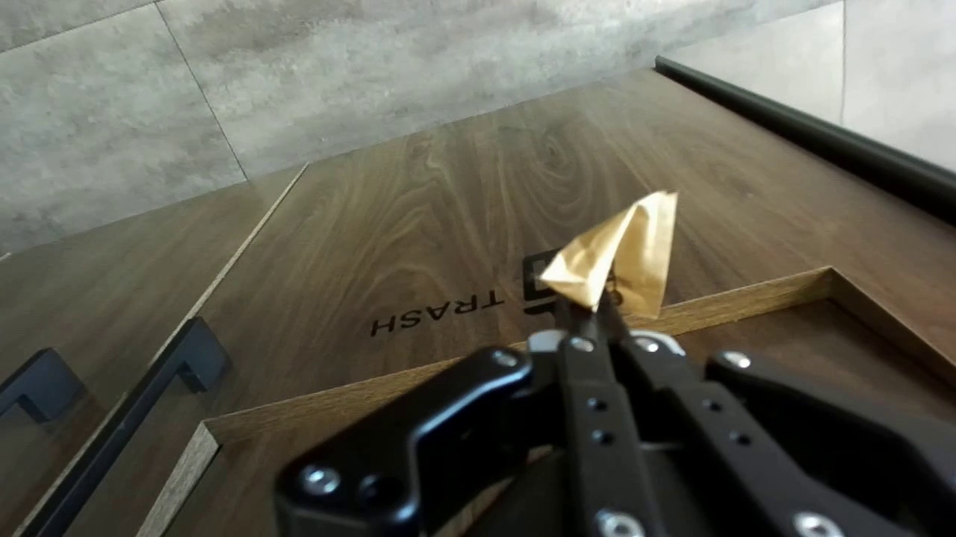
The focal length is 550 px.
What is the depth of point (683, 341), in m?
0.279
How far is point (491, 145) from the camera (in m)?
0.604
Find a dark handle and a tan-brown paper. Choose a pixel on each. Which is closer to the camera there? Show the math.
Dark handle: pixel (41, 386), depth ≈ 34.1 cm
Tan-brown paper: pixel (622, 250), depth ≈ 15.6 cm
Comparison: 15.6 < 34.1
Answer: tan-brown paper
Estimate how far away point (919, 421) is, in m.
0.100
